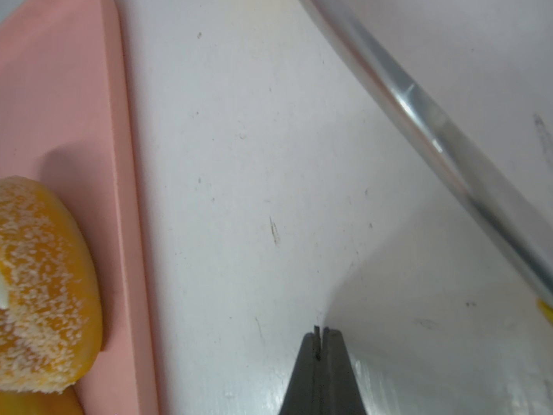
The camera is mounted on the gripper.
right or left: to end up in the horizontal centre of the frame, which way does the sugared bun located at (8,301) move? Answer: Right.
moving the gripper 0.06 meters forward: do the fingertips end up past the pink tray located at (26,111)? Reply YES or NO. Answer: NO.
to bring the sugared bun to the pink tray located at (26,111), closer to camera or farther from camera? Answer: Farther.
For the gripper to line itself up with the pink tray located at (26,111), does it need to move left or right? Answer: Left.
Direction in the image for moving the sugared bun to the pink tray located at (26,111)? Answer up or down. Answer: Up.
